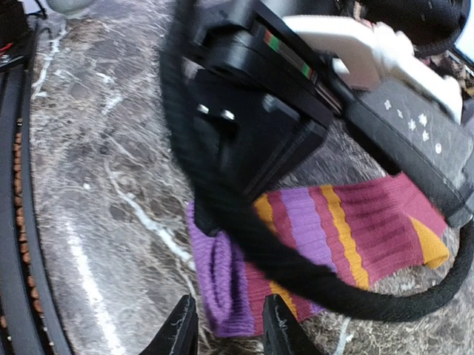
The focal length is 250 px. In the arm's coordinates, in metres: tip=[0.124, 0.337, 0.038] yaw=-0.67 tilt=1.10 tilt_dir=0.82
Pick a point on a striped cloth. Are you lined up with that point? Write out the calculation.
Striped cloth: pixel (369, 229)
Spot straight below the gripper: (230, 306)
Offset right in the image ≈ 0.098 m
Offset up in the image ≈ 0.048 m
Image right, in the arm's axes = (cos(yaw), sin(yaw)) = (cos(-0.67), sin(-0.67)) = (0.784, -0.621)
Image up, in the arm's axes = (-sin(yaw), cos(yaw)) = (0.621, 0.784)
Move = offset right × image right + offset up × image up = 0.098 × (0.784, -0.621) + 0.048 × (0.621, 0.784) = (0.107, -0.023) m
New position = tip + move = (0.124, 0.337) + (0.107, -0.023) = (0.231, 0.314) m
Distance to move = √(0.107² + (-0.023)²) = 0.109 m
Lined up (within 0.02 m)? 0.109 ≥ 0.02, so no
